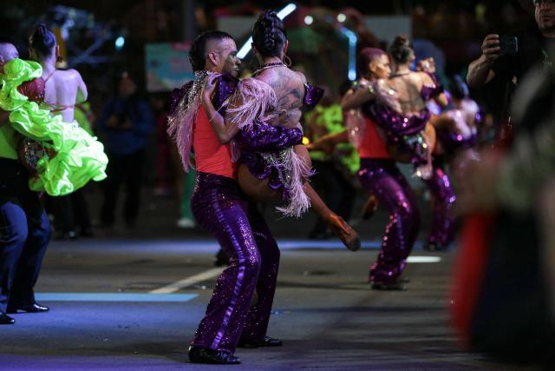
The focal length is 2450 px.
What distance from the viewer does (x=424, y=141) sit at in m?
21.8

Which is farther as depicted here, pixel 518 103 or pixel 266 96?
pixel 266 96

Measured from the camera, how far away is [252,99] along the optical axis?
13.4 meters

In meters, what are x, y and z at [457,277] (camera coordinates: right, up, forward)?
(0.55, -0.28, 7.48)

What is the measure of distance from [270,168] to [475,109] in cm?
1609

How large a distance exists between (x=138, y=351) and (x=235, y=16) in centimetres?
4262

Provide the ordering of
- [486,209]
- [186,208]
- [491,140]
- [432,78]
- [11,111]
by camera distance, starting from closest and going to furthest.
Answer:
[486,209] → [491,140] → [11,111] → [432,78] → [186,208]

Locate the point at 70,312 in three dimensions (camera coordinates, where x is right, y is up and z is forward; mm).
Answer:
(-1481, -907, 17542)

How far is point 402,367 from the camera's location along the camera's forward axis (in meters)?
13.5

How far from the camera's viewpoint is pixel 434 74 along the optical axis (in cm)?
2251

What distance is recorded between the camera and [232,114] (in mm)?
13401

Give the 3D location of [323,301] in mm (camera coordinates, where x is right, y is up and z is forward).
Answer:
(359, -900, 18964)

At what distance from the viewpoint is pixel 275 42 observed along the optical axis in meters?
14.0

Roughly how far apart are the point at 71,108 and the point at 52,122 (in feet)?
5.29

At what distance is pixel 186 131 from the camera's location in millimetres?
14051

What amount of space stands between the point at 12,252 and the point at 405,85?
18.2 ft

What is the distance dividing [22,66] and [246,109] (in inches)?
131

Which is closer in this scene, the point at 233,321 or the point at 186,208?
the point at 233,321

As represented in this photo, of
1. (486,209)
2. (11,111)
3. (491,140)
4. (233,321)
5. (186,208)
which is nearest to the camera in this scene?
(486,209)

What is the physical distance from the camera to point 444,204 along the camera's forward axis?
2740 cm

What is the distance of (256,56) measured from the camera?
47.2 feet

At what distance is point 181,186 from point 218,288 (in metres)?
24.3
